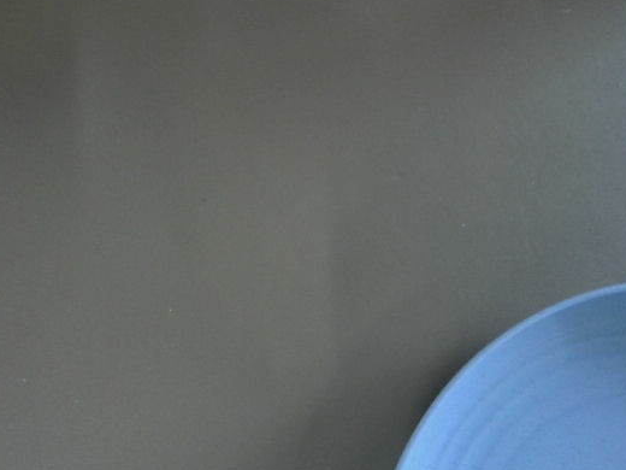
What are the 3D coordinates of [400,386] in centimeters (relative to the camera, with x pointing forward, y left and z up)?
(22.8, -3.5, -6.1)

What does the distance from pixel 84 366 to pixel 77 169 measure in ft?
0.263

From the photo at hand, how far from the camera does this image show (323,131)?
237 millimetres

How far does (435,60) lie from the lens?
0.795ft

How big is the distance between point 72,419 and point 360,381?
115mm

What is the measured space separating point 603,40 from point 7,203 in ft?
0.868

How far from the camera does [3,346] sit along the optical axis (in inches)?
8.80

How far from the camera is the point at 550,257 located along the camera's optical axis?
0.772 feet

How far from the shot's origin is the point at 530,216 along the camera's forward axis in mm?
237

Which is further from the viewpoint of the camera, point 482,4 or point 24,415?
point 482,4

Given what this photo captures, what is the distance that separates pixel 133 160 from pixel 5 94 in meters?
0.061

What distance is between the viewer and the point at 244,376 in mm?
226

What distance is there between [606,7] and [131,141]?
0.216 meters

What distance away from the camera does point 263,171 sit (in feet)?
0.770

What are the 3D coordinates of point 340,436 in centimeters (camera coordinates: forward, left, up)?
(22.5, -1.1, -8.0)

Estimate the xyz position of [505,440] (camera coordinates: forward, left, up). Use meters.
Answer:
(0.221, -0.075, -0.081)

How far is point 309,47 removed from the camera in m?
0.241

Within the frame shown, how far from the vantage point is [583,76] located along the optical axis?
0.244 meters

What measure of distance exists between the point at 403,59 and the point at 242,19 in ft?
0.236
